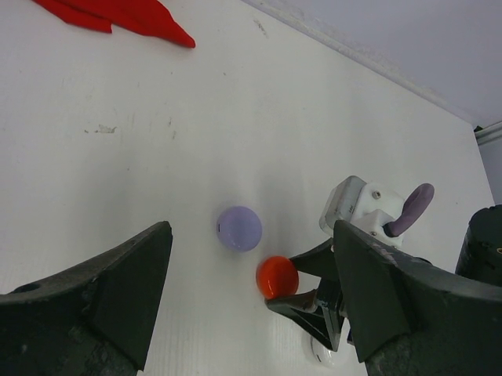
Which way do we move the red disc at pixel column 276, row 273 to line it up with the gripper, right or left in the photo? -> Left
Will a move to the left bring the gripper farther from the purple disc at pixel column 239, row 225? (Y/N) -> N
